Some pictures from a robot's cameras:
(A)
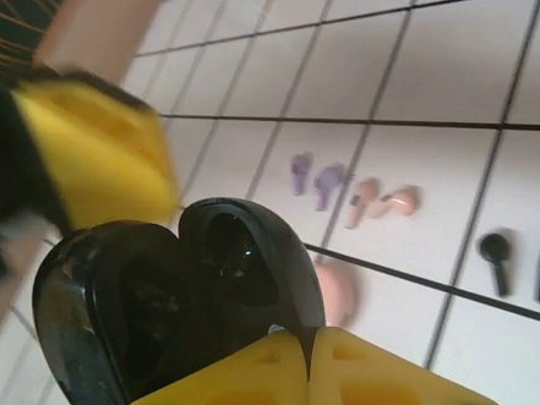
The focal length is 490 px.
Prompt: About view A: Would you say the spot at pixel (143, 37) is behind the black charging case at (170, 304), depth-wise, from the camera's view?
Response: Yes

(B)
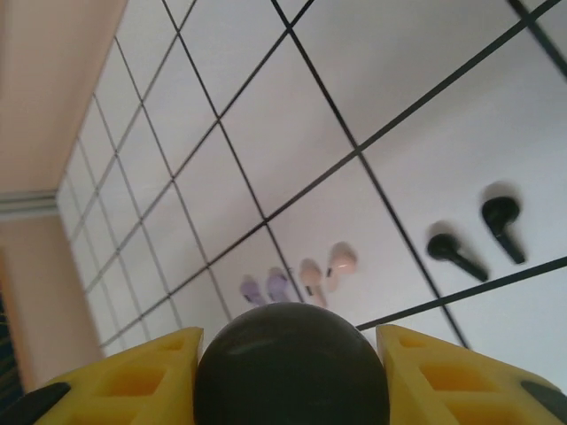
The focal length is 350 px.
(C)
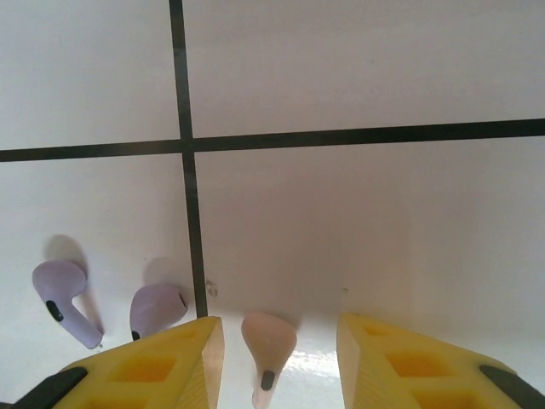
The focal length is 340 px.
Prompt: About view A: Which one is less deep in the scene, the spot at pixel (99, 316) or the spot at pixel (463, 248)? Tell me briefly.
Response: Closer: the spot at pixel (99, 316)

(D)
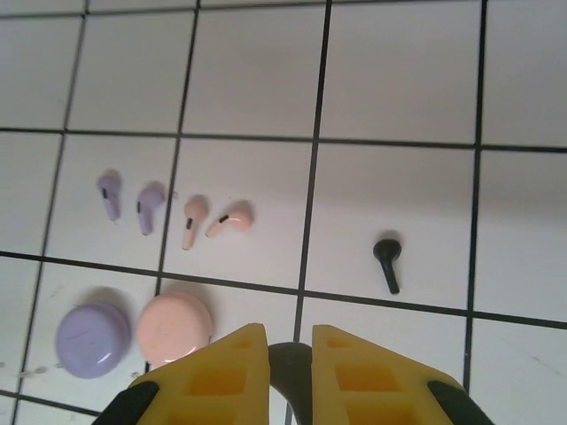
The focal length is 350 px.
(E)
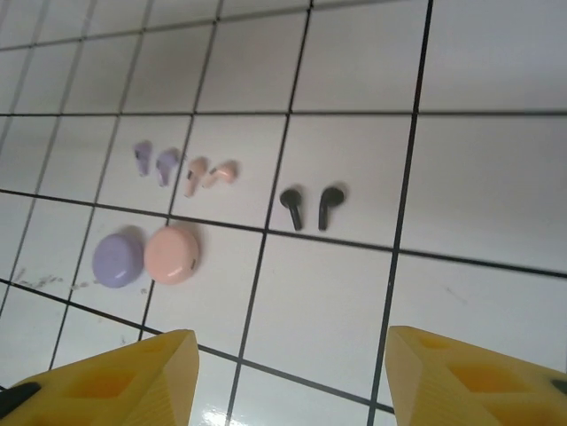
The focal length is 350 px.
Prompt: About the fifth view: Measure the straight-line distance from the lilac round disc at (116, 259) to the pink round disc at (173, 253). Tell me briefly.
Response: Straight line: 62 millimeters.

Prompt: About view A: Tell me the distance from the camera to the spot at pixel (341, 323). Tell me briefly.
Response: Approximately 296 millimeters.

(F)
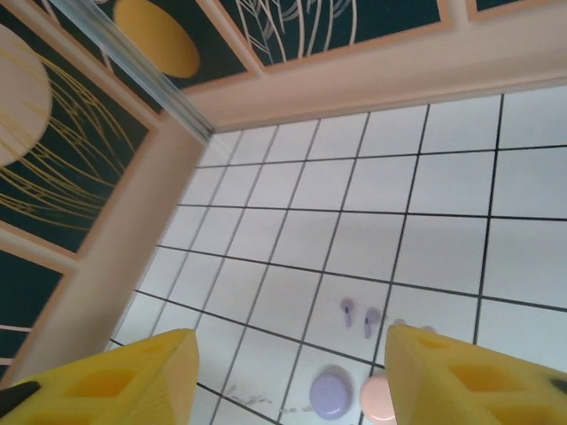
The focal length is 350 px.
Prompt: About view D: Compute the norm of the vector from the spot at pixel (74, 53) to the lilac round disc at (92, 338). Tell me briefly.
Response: It comes to 224 millimeters.

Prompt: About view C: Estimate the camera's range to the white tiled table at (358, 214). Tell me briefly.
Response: Estimated at 91 millimeters.

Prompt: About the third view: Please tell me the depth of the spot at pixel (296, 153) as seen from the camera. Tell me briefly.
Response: It's about 92 millimeters away.

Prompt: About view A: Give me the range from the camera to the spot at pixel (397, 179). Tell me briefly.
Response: The camera is 313 millimeters from the spot at pixel (397, 179).

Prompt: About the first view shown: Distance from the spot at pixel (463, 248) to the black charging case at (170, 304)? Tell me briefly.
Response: 218 millimeters

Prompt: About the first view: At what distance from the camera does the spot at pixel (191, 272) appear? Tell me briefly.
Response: Somewhere near 89 millimeters.

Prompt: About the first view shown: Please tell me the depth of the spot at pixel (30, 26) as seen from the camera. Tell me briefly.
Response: Roughly 715 millimeters from the viewpoint.

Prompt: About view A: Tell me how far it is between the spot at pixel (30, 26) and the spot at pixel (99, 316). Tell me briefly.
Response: ~768 millimeters

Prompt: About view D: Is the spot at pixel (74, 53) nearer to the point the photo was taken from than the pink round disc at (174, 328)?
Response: No

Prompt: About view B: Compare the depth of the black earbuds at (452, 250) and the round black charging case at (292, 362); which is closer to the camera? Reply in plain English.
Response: The round black charging case, by the look of it.

